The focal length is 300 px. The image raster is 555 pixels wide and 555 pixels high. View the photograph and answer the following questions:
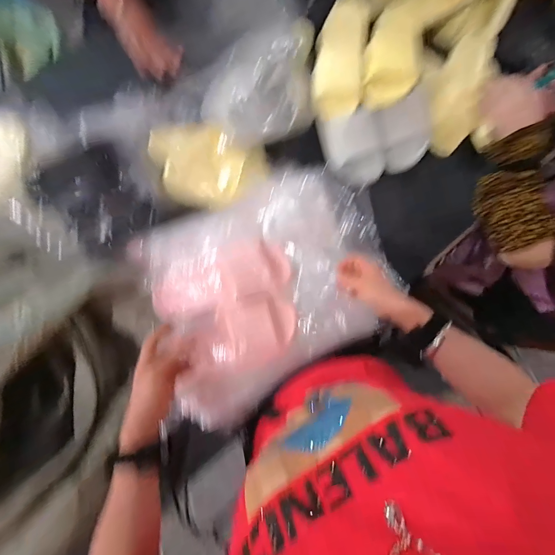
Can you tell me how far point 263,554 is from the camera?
19.3 cm

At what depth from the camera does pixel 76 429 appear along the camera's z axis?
48.0cm

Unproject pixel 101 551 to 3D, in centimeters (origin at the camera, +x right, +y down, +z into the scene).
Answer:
(-19.1, 29.6, 32.0)

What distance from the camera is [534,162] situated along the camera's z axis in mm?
541

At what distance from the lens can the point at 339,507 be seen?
0.644 feet

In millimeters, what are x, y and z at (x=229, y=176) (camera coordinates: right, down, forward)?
(-96, -202, 590)

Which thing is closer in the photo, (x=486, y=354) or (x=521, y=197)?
(x=486, y=354)

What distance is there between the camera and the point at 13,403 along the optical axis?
1.437 feet

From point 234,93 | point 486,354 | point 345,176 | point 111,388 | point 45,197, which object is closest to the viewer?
point 486,354

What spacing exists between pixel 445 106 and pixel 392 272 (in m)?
0.439

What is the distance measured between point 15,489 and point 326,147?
830 mm

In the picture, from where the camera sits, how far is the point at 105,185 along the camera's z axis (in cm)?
49.4

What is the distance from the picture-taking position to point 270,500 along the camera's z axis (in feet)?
0.703

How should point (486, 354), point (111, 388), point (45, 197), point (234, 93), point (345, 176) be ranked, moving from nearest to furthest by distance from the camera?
point (486, 354) → point (45, 197) → point (111, 388) → point (234, 93) → point (345, 176)

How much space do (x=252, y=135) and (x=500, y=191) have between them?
1.621 feet

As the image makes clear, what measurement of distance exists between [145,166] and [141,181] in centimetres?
3.2

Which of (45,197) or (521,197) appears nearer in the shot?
(45,197)

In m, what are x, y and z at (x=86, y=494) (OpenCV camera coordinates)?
(-0.285, 0.324, 0.442)

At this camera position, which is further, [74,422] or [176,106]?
[176,106]

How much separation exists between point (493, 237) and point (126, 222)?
2.275ft

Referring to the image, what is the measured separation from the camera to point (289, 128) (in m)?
0.642

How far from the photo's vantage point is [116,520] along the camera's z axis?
1.123 ft

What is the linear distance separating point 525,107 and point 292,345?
2.118 feet
